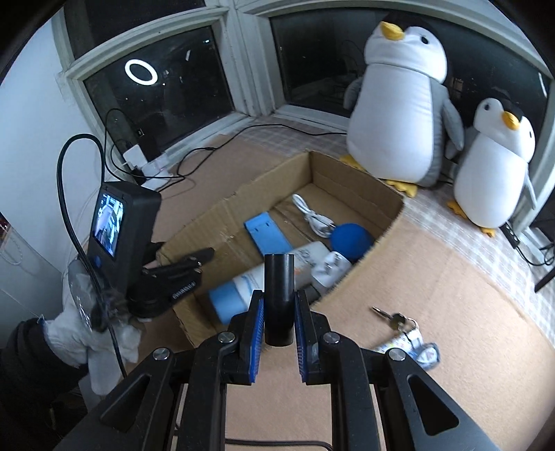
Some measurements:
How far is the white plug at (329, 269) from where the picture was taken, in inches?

Depth: 7.7in.

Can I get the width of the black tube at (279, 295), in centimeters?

About 1.7cm across.

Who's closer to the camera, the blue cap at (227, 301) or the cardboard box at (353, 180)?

Should be the blue cap.

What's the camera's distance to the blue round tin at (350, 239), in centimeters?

24.2cm or so.

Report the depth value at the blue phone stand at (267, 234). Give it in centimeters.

Somewhere near 28.4cm.

